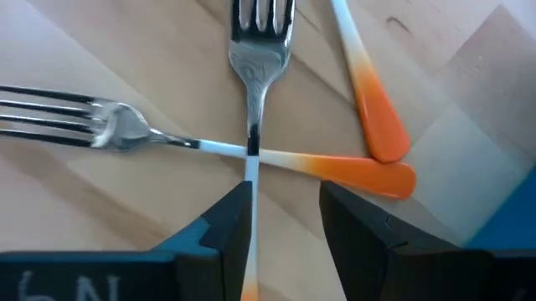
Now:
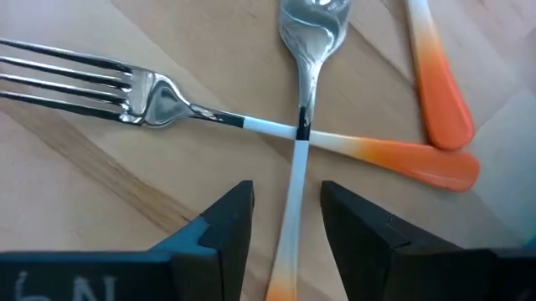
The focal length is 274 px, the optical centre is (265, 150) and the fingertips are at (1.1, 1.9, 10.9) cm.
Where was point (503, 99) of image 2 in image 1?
[434, 116]
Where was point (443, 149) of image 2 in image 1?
[384, 161]
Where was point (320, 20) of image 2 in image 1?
[266, 50]
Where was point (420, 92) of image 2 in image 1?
[361, 112]
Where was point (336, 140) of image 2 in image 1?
[284, 157]
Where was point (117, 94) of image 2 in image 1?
[87, 124]
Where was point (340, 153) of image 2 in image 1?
[288, 169]
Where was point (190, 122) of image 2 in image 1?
[152, 146]
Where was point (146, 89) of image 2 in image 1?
[112, 117]
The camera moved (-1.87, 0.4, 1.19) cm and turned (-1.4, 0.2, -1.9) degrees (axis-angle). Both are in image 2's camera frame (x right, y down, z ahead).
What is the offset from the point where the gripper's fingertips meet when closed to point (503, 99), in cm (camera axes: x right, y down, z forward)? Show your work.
Same point in image 1: (434, 116)
Lens distortion: small
With the camera's turn undone = (434, 116) rotated by (1.4, -0.2, 1.9) degrees = (434, 115)
Shift in x = 434 − 503 = -69 px
Pixels from centre = 434 − 265 = 169 px
Depth = (focal length × move right − pixels from centre × move ahead) / shift = (274 × (-1.87) − 169 × 1.19) / (-69) = (-512.38 − 201.11) / (-69) = -713.49 / (-69) = 10.3 cm
Right of the camera ≈ 9.1 cm
Down from the camera ≈ -1.9 cm
Offset = (right, down, depth) − fingertips = (9.1, -1.9, 10.3) − (1.1, 1.9, 10.9) = (8.0, -3.8, -0.6) cm
Between the fingers? no
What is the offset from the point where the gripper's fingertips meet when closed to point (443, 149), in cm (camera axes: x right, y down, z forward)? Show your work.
Same point in image 1: (384, 161)
Lens distortion: small
With the camera's turn undone = (384, 161) rotated by (1.4, -0.2, 1.9) degrees = (382, 158)
Shift in x = 382 − 443 = -61 px
Pixels from centre = 382 − 265 = 117 px
Depth = (focal length × move right − pixels from centre × move ahead) / shift = (274 × (-1.87) − 117 × 1.19) / (-61) = (-512.38 − 139.23) / (-61) = -651.61 / (-61) = 10.7 cm
Right of the camera = (x − centre x) × depth / focal length = (443 − 265) × 10.7 / 274 = 7.0 cm
Down from the camera = (y − centre y) × depth / focal length = (149 − 150) × 10.7 / 274 = 0.0 cm
Offset = (right, down, depth) − fingertips = (7.0, 0.0, 10.7) − (1.1, 1.9, 10.9) = (5.9, -1.9, -0.2) cm
Between the fingers? no
